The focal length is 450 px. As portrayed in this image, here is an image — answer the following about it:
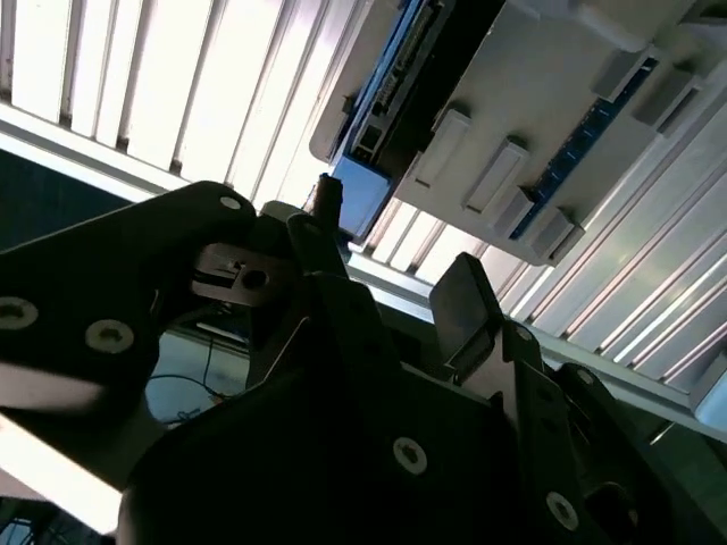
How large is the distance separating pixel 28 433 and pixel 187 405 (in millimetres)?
1574

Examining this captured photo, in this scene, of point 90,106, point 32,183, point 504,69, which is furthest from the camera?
point 32,183

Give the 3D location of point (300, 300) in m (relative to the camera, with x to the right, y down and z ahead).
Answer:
(-0.013, 0.007, 0.095)

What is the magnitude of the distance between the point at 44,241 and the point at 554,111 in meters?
0.299

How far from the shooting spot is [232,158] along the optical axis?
327mm

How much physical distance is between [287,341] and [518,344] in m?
0.060

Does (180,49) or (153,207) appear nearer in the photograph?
(153,207)

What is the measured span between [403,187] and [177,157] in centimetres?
16.7

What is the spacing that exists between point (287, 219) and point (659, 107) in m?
0.271

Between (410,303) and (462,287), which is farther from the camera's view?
(410,303)

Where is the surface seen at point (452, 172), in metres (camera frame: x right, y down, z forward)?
(0.063, -0.068, 0.315)

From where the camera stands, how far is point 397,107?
0.156 m

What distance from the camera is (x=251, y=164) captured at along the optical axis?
0.328 metres

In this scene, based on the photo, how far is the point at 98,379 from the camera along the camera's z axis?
60 mm

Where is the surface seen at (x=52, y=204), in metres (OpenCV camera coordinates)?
(-0.883, -0.183, 1.271)

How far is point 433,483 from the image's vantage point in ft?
0.209

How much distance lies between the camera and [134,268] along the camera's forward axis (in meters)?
0.079

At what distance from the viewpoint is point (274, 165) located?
328mm

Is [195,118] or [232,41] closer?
[232,41]

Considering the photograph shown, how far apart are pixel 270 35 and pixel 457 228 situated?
18.7 centimetres

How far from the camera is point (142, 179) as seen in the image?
34.0 cm

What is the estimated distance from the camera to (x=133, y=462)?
0.063 meters

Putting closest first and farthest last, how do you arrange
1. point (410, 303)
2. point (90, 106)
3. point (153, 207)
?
point (153, 207)
point (90, 106)
point (410, 303)
